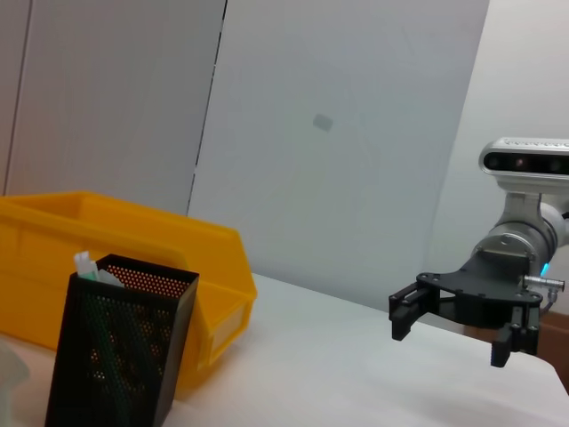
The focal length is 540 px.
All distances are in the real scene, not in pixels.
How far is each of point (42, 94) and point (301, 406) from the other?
1.317ft

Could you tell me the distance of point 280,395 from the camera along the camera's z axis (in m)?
0.486

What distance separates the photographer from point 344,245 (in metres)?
0.874

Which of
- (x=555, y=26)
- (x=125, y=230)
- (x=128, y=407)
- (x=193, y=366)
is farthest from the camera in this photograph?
(x=555, y=26)

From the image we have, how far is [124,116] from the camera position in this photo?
0.703 metres

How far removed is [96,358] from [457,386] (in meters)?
0.407

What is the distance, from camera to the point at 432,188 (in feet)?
2.735

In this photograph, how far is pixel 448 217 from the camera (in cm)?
267.5

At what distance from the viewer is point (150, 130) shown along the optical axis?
2.531 feet

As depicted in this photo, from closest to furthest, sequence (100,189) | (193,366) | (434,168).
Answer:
(193,366)
(100,189)
(434,168)

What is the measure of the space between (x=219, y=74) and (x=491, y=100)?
1944mm

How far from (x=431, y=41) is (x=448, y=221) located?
197.6 cm

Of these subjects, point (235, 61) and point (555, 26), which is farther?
point (555, 26)

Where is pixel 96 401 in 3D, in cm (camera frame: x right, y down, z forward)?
(-11.9, 12.1, 35.7)

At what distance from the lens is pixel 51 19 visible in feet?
1.803

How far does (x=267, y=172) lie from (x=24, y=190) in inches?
16.30

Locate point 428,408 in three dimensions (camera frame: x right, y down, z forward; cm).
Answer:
(14.4, 18.5, 52.5)

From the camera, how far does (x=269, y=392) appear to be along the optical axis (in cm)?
48.8

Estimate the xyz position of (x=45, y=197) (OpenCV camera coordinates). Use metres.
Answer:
(-0.225, -0.019, 0.528)

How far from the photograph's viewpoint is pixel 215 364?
521 mm

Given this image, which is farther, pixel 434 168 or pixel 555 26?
pixel 555 26

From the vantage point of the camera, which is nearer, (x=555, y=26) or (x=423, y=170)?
(x=423, y=170)
